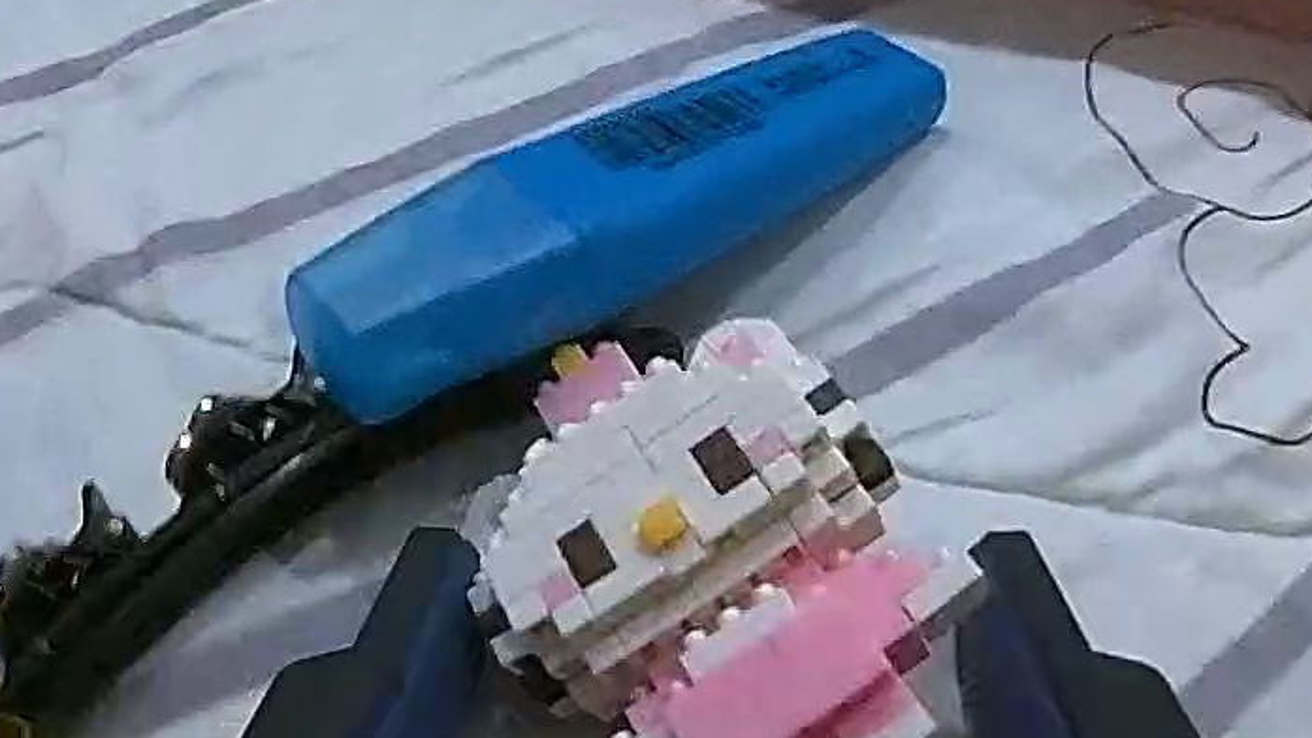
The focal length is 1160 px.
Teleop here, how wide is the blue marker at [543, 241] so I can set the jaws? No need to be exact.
Width-wise, the blue marker at [543, 241] comes in at 2 cm.
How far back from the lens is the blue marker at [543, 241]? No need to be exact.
The camera sees the blue marker at [543, 241] at a depth of 13 cm.
